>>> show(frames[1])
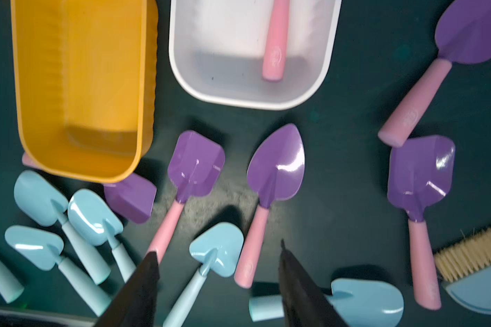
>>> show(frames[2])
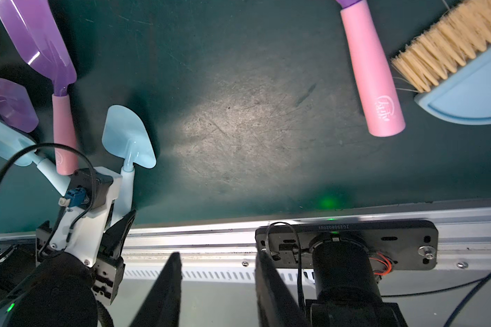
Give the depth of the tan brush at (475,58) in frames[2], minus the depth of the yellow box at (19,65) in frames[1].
-105 millimetres
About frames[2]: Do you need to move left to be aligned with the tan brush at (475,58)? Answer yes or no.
No
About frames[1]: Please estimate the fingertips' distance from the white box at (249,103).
Roughly 177 millimetres
